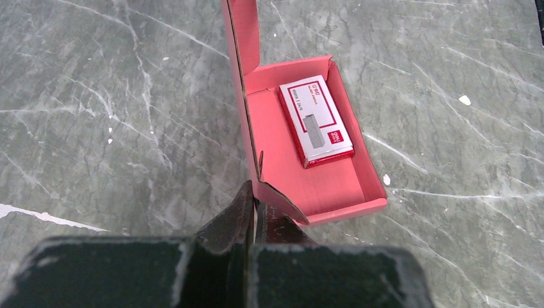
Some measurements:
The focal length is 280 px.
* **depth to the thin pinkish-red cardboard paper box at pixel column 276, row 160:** 21.8 cm
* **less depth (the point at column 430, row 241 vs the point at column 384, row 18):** the point at column 430, row 241
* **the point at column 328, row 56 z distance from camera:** 22.7 cm
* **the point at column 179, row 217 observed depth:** 20.5 cm
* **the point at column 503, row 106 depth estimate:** 23.5 cm
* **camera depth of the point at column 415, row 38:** 26.6 cm
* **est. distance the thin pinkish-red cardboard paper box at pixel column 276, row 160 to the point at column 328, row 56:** 9.6 cm
